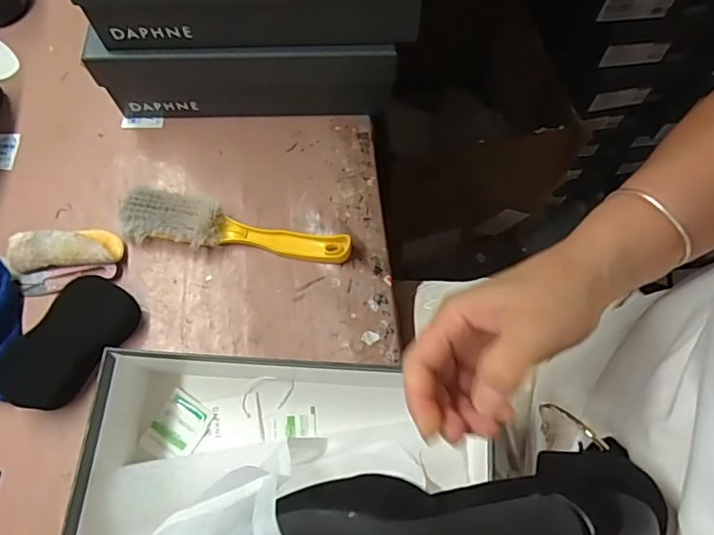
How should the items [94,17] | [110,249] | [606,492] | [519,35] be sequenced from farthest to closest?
[519,35] > [110,249] > [94,17] > [606,492]

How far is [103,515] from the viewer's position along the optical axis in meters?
0.41

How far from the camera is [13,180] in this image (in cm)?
58.5

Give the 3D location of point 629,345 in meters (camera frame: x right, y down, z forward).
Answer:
(0.199, 0.057, 0.402)

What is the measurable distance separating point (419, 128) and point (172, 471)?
3.230ft

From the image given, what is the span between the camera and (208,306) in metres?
0.53

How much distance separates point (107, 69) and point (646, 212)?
0.49 meters

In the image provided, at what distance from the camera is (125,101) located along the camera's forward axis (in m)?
0.58

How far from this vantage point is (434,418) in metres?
0.30

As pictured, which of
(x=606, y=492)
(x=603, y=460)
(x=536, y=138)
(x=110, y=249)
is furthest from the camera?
(x=536, y=138)

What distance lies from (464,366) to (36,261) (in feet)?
1.39

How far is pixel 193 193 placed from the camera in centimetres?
58.4

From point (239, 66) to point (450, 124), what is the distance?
2.558 feet

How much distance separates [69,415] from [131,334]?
0.281 ft

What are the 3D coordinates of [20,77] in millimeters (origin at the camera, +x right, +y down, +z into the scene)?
(-384, -217, 631)

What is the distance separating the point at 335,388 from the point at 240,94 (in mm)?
314

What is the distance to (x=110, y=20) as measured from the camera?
48.7cm

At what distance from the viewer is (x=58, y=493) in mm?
476

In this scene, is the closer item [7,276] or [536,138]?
[7,276]

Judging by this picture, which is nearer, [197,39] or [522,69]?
[197,39]

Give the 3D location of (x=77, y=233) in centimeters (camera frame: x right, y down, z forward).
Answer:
(-27.3, -3.3, 54.0)

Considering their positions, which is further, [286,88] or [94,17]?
[286,88]

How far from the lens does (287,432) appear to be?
1.568 ft
